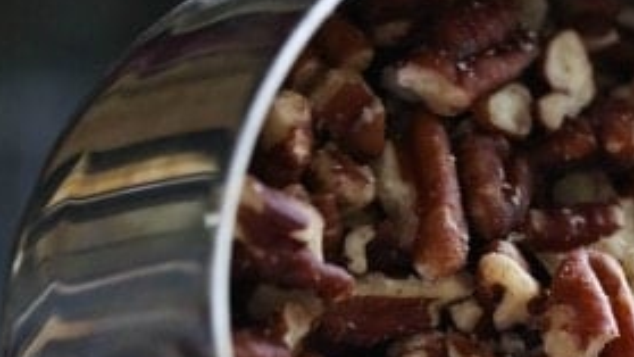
**How far away does the pecan piece @ column 437, row 201 sit from the point where this was shot?**
37 cm.

